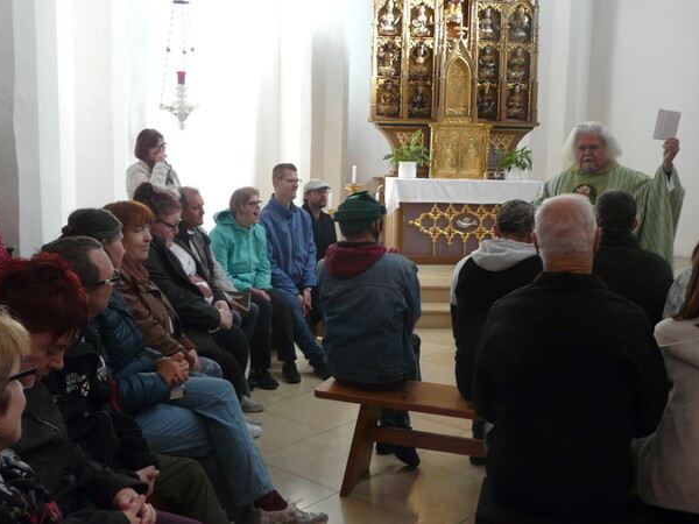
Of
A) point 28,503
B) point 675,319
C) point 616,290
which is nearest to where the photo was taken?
point 28,503

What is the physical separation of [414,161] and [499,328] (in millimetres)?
6436

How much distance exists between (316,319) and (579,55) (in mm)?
6622

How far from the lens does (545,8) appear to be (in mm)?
10121

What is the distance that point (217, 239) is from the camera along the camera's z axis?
4951 mm

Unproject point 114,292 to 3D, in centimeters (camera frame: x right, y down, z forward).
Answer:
(-85, 11, 275)

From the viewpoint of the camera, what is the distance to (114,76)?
723 cm

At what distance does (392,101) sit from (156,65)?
2694 mm

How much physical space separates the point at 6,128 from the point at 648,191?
13.3ft

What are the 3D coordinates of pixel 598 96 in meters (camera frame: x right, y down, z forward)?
(3.42, -2.28, 10.68)

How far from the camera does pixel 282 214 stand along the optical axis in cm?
542

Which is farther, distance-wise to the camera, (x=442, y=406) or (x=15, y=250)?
(x=15, y=250)

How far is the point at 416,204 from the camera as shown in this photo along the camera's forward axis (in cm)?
794

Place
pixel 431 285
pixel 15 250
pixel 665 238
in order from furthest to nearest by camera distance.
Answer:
1. pixel 431 285
2. pixel 15 250
3. pixel 665 238

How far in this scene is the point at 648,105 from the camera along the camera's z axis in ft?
33.8

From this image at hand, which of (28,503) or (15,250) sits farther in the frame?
(15,250)

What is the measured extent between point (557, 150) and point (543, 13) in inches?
73.4

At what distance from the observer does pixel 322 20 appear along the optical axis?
28.7 ft

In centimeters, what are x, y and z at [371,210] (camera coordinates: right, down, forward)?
(9, -22, 325)

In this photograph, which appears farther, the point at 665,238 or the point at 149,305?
the point at 665,238

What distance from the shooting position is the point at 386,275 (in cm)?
320

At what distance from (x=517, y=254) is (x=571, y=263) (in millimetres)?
748

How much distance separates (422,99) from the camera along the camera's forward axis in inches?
354
